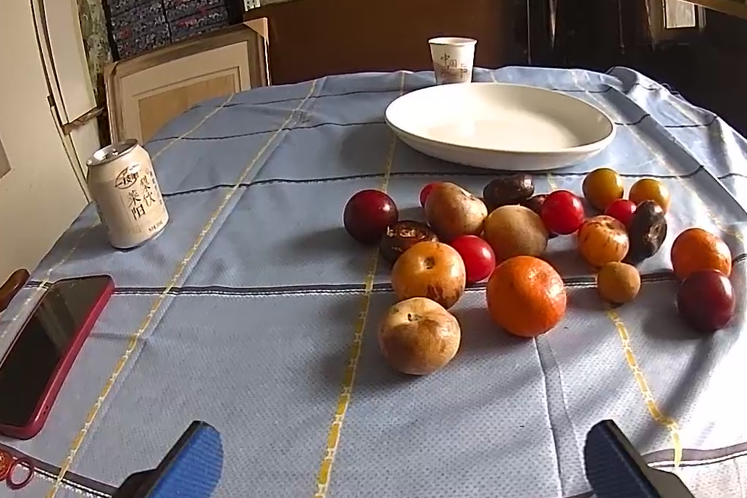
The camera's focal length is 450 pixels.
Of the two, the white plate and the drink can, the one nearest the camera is the drink can.
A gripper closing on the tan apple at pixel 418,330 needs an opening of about 41 mm.
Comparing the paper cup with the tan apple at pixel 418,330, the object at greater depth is the paper cup.
